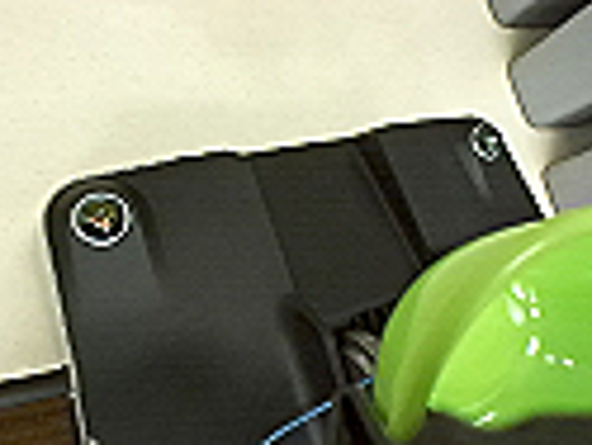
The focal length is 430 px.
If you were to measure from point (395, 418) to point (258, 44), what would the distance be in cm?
85.4

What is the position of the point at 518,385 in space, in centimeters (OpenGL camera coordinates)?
(8.0, -5.9, -15.4)

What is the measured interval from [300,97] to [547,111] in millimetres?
648

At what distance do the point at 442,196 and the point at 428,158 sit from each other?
5.9 cm

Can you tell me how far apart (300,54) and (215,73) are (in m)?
0.169

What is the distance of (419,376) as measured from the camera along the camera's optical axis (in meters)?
0.122

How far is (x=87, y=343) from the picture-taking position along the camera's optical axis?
1.310ft

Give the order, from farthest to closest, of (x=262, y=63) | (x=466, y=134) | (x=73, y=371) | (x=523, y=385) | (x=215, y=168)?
(x=262, y=63) → (x=466, y=134) → (x=215, y=168) → (x=73, y=371) → (x=523, y=385)

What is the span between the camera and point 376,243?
21.76 inches

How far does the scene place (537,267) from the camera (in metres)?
0.140

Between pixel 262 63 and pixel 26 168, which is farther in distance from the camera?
pixel 262 63

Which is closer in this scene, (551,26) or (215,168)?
(215,168)

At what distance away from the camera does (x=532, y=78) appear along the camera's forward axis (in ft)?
3.383

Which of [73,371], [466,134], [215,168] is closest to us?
[73,371]

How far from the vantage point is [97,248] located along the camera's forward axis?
1.400 feet

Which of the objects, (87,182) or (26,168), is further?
(26,168)

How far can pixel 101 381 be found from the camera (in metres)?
0.392

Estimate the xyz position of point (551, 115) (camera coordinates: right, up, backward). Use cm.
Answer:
(61.3, 25.6, -102.5)

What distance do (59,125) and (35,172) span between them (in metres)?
0.113

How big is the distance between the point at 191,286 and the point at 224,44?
0.605m

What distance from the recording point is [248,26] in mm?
904

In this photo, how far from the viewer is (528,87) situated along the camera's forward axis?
3.441 ft

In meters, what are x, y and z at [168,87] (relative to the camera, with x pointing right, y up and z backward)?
(-0.237, 0.251, -0.798)
